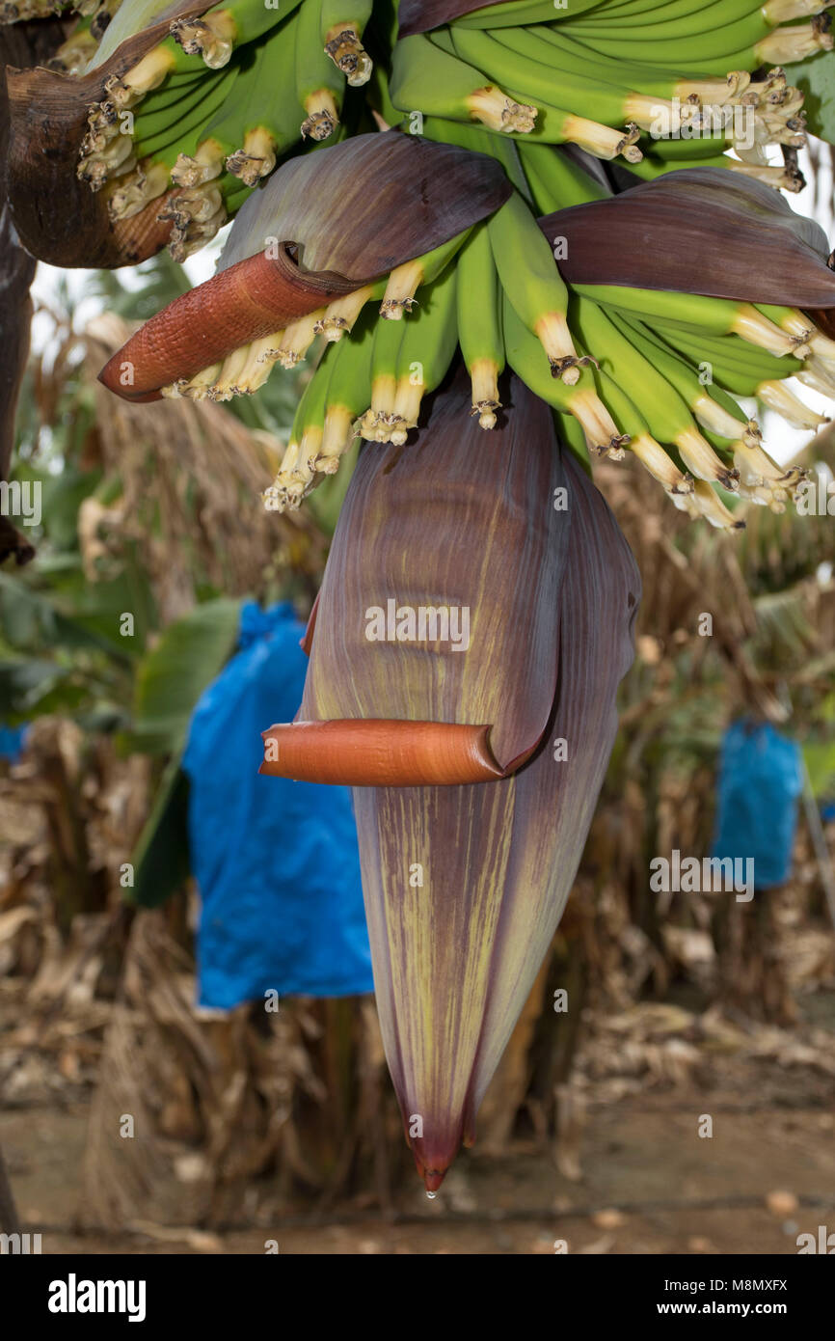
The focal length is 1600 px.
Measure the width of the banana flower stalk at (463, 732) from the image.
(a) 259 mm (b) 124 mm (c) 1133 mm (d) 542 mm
b
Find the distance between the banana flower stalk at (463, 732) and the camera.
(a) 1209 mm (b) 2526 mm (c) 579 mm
c
